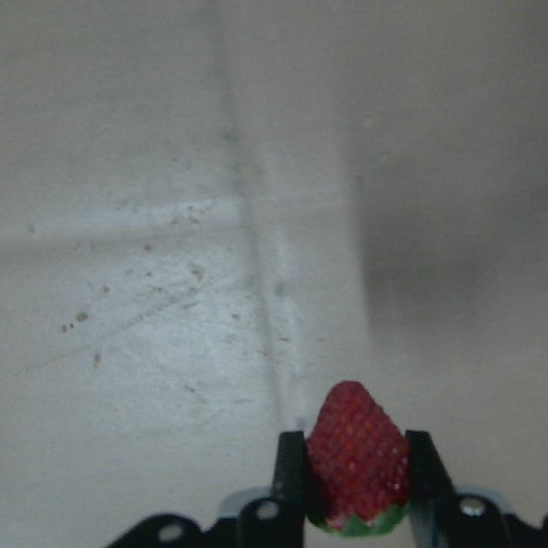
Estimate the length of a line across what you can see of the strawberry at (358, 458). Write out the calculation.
Physical size ≈ 2.6 cm
Endpoints: (309, 458), (407, 458)
Size in the image = 407 - 309 = 98 px
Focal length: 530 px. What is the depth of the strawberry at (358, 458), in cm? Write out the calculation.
Depth = focal length × physical size / size in the image = 530 × 2.6 / 98 = 14.1 cm
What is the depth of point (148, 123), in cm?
19.7
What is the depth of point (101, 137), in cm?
19.9
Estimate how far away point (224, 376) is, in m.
0.217
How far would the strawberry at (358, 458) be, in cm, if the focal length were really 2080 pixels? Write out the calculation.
Depth = focal length × physical size / size in the image = 2080 × 2.6 / 98 = 55.2 cm
